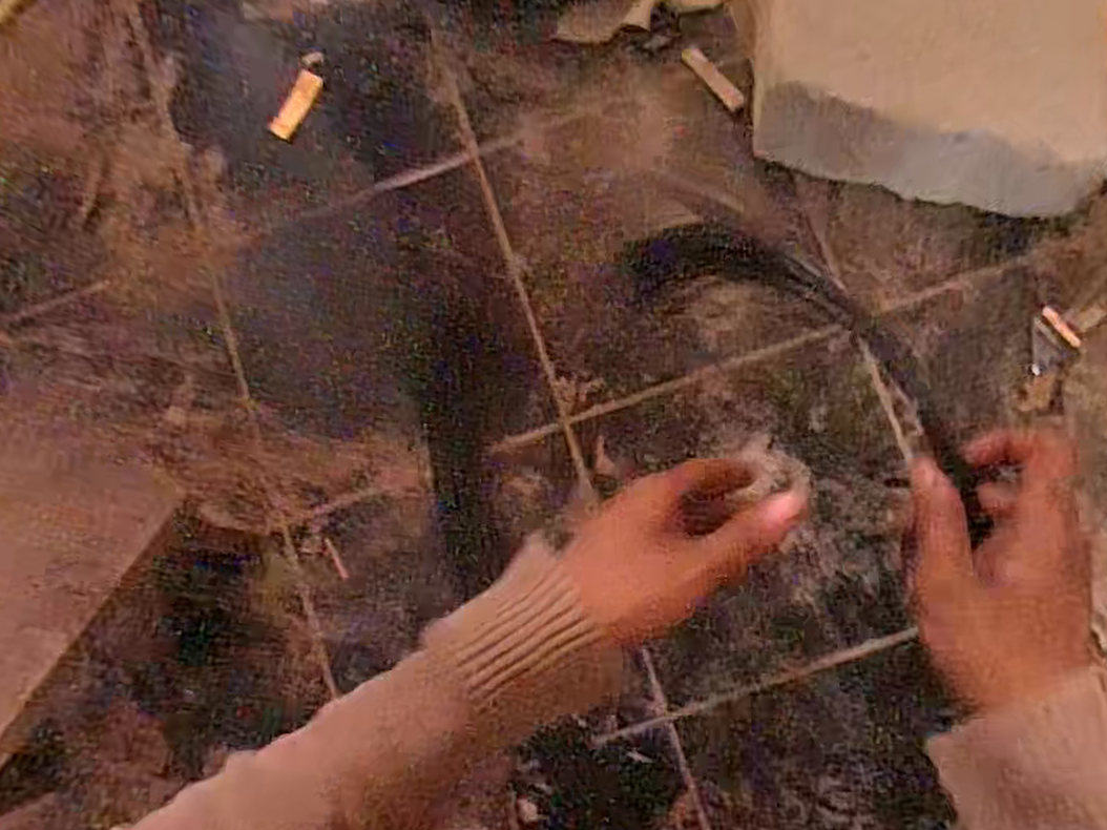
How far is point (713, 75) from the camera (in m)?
0.537
